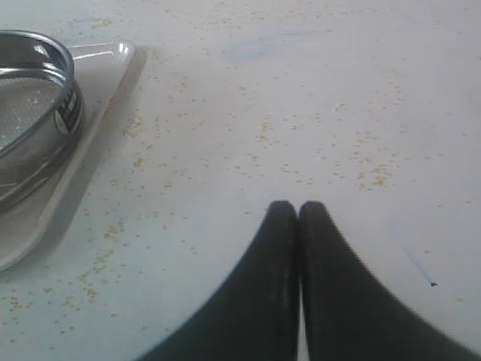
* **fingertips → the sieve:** 40.5 cm
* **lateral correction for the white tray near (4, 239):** left
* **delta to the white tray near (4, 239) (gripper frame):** left 18.6 cm, then down 11.9 cm, then forward 17.5 cm
